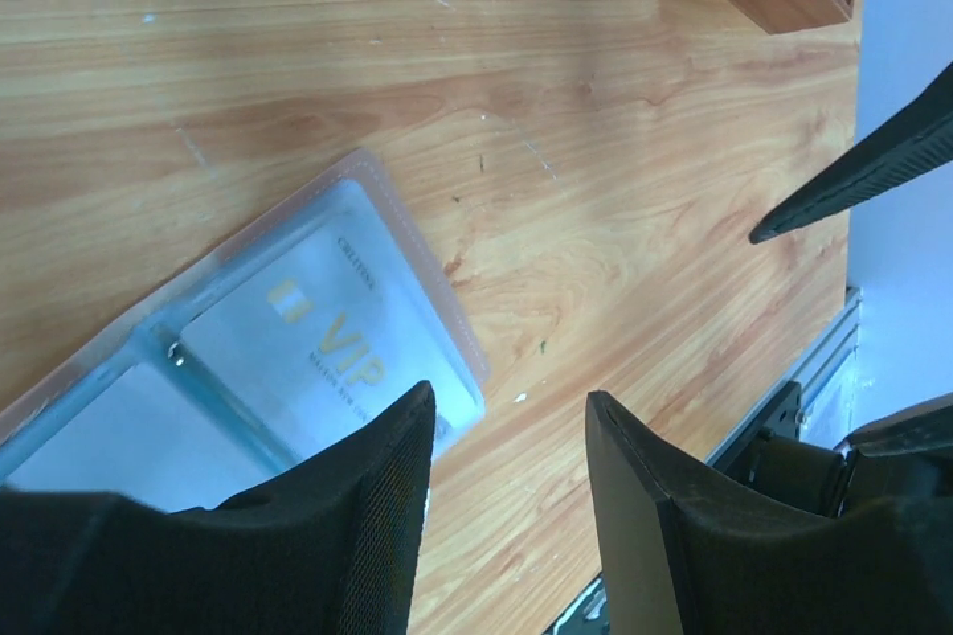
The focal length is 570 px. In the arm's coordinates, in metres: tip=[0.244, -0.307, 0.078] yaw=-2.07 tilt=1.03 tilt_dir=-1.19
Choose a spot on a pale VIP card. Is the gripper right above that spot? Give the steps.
Pale VIP card: pixel (319, 340)
Spot straight below the gripper: (399, 362)
Gap right in the image: about -0.026 m
Gap up in the image: about 0.010 m
Image right, in the arm's axes = (cos(yaw), sin(yaw)) = (cos(-2.07), sin(-2.07)) = (-0.479, -0.878)
Image up, in the arm's axes = (-sin(yaw), cos(yaw)) = (0.878, -0.479)
Move = gap right * image right + gap up * image up = -0.026 * (-0.479, -0.878) + 0.010 * (0.878, -0.479) = (0.021, 0.018) m
Target = tip + move = (0.244, -0.307) + (0.021, 0.018) = (0.265, -0.289) m
Length of the move = sqrt(0.021^2 + 0.018^2) = 0.028 m
Lined up (within 0.02 m)? 0.028 >= 0.02, so no
